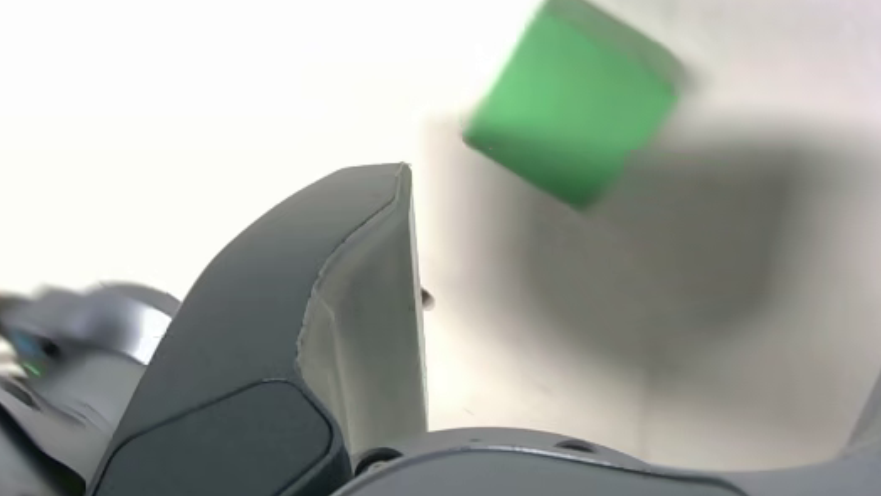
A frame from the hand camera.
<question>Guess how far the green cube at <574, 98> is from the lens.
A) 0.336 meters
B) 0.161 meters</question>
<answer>B</answer>
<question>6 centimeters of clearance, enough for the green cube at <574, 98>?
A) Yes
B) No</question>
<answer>A</answer>
